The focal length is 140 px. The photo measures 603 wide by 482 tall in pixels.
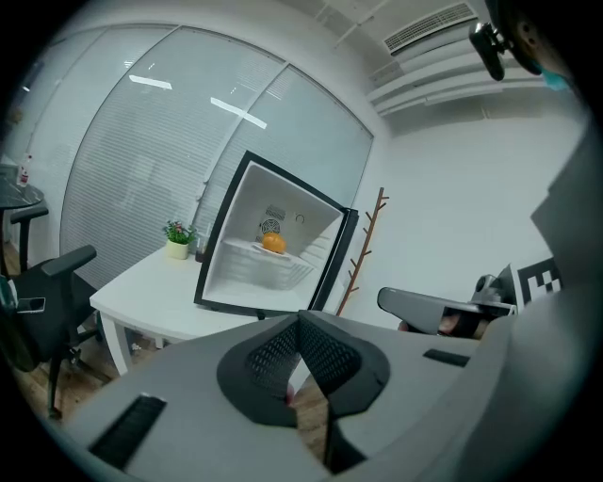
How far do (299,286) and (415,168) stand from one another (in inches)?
56.14

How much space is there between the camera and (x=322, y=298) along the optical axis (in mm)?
513

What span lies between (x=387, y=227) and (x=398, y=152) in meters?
0.886

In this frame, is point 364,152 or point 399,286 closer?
point 399,286

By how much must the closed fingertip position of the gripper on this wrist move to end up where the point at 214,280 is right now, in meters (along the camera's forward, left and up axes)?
(0.342, 0.321, -0.086)

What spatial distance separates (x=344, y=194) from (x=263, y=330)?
1.222 meters

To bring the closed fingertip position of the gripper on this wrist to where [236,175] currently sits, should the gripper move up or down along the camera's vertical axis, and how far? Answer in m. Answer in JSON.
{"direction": "up", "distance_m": 0.228}

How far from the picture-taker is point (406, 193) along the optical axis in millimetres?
1045

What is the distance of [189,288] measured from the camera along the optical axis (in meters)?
0.419

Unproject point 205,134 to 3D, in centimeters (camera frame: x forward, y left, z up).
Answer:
(61.6, 55.9, 62.6)

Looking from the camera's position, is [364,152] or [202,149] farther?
[364,152]

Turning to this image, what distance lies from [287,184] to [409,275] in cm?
101.2

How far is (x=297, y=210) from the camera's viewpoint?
65.9 cm

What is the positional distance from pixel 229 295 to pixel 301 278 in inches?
11.93

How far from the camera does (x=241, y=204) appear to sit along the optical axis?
0.542m

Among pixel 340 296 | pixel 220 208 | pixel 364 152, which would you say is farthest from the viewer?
pixel 364 152

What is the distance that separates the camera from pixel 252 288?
0.536 metres

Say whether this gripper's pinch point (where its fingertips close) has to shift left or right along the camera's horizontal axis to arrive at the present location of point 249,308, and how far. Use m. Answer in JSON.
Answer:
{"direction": "left", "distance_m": 0.177}

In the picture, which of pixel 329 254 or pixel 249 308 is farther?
pixel 329 254

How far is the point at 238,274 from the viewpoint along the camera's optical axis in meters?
0.584

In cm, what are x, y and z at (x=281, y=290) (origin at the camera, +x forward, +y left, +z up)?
(62.6, 9.5, -22.5)

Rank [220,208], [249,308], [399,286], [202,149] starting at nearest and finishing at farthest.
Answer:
[220,208], [249,308], [202,149], [399,286]

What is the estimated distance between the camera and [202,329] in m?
0.287

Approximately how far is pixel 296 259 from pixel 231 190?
35.9cm

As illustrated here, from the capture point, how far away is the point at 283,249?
0.505 metres

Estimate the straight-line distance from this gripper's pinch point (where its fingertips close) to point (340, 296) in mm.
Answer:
469

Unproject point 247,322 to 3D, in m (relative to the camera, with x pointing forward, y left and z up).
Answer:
(0.400, 0.174, -0.259)
